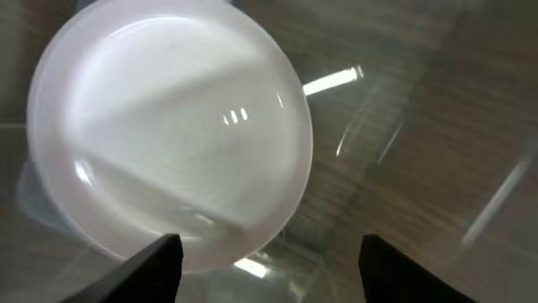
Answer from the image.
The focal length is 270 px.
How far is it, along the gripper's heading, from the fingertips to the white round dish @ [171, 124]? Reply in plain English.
Counting only the direction the gripper points, the white round dish @ [171, 124] is ahead of the jaw tips by 3.9 in.
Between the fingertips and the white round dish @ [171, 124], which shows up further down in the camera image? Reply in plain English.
The fingertips are further down in the camera image.
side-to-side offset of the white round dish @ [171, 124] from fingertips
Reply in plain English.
Centering the tool tip on the white round dish @ [171, 124] calls for a sideways translation of 2.5 in to the left.
